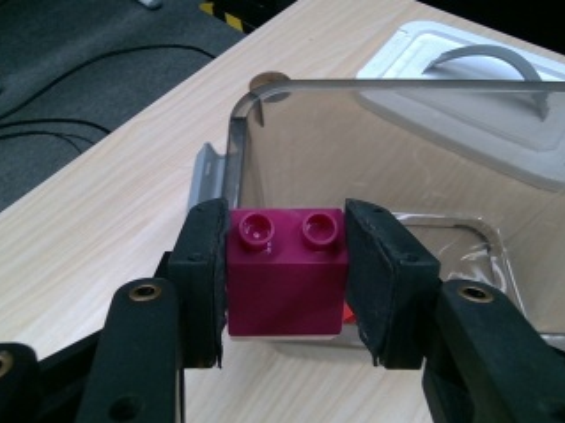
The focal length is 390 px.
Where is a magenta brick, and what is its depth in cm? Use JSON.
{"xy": [286, 243], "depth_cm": 10.5}
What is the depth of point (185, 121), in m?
0.414
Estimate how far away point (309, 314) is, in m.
0.110
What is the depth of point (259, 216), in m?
0.107
